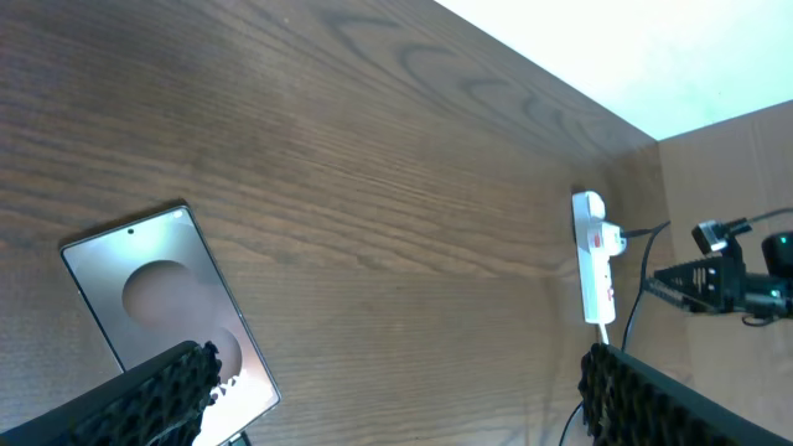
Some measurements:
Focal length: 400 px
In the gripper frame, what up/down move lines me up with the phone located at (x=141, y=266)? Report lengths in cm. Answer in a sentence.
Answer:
It's 6.8 centimeters down.
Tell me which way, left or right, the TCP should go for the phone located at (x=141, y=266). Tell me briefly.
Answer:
Looks like left.
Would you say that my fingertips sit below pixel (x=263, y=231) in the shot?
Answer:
Yes.
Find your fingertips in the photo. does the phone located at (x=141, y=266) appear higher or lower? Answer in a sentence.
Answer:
The phone located at (x=141, y=266) is higher in the photo.
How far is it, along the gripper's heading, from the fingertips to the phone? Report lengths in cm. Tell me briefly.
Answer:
About 15.0 centimeters.
